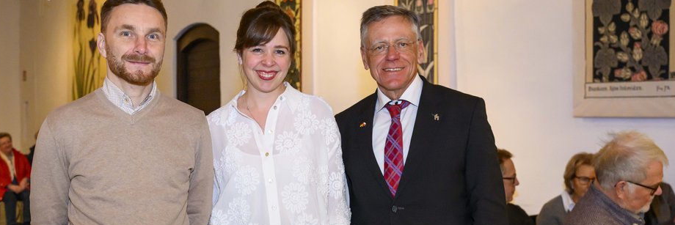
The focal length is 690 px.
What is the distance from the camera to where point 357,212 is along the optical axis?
2519 mm

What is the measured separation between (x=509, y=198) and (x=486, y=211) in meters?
2.02

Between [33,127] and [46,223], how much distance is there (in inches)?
496

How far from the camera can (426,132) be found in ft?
7.97

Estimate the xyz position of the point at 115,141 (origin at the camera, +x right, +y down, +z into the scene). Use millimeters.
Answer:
(-698, 92, 2162)

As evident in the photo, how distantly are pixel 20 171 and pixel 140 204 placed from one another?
7186 millimetres

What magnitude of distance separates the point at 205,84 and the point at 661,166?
6716mm

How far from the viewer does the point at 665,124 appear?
4409 millimetres

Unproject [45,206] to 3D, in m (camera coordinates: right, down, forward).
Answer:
(-0.92, 0.30, 2.17)

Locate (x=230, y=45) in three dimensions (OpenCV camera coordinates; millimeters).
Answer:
(-1230, -769, 7956)

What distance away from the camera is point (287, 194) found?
92.6 inches

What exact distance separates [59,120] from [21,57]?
13375mm

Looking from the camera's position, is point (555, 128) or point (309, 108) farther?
point (555, 128)

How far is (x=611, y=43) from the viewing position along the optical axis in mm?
4599

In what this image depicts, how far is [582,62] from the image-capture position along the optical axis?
473 cm

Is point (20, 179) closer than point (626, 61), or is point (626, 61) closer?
point (626, 61)

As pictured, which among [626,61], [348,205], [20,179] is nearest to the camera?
[348,205]

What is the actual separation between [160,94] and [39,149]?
1.42ft

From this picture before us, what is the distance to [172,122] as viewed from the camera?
7.48 feet

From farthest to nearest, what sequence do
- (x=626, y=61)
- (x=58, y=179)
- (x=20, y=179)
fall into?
1. (x=20, y=179)
2. (x=626, y=61)
3. (x=58, y=179)

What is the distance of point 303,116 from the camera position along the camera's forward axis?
2462 mm

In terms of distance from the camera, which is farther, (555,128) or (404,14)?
(555,128)

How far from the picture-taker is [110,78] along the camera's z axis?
2270 millimetres
